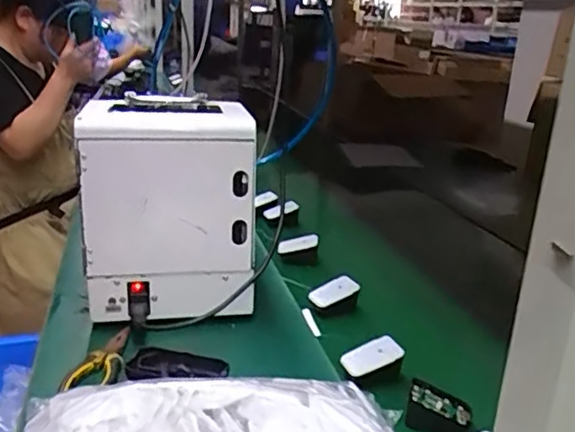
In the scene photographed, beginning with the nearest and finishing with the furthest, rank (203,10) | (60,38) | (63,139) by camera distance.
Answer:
(60,38) → (63,139) → (203,10)

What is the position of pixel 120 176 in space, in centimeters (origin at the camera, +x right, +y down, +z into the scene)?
(-20.2, -4.8, 72.3)

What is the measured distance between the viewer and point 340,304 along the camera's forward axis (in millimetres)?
878

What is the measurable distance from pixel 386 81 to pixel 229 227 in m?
1.507

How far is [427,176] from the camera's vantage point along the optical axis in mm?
1705

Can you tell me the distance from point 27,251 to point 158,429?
4.054 feet

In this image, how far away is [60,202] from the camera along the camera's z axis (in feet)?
5.286

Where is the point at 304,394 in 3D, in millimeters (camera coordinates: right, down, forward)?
(16, 163, 543)

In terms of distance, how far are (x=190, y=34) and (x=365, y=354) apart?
6.926 ft

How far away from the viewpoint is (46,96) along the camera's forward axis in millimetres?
1552

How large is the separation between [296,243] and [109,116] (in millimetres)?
424

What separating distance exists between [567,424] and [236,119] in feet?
1.767

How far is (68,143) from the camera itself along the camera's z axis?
5.576 feet

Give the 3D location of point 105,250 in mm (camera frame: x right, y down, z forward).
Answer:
(-229, 43, 751)

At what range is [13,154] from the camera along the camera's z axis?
4.814 feet

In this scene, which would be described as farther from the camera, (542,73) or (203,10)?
(203,10)

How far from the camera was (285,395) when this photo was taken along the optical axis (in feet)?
1.788

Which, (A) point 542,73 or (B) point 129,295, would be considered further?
(A) point 542,73

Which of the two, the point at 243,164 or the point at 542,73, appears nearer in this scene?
the point at 243,164

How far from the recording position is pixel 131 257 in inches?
29.89

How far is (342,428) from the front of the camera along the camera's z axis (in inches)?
19.69

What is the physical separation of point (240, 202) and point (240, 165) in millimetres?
48

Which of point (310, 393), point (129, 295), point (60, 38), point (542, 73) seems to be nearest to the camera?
point (310, 393)
